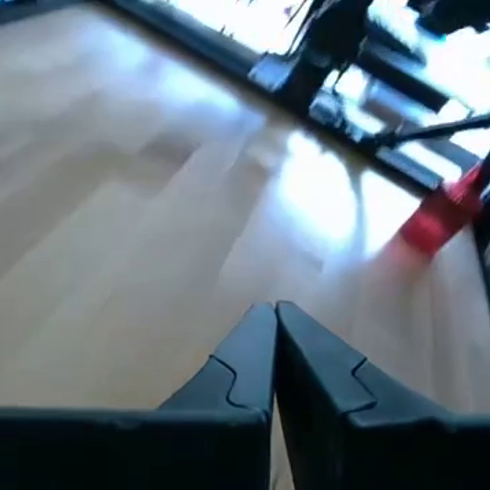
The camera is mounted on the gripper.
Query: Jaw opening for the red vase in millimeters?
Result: 60 mm, roughly.
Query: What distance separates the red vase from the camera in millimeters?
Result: Its depth is about 578 mm.
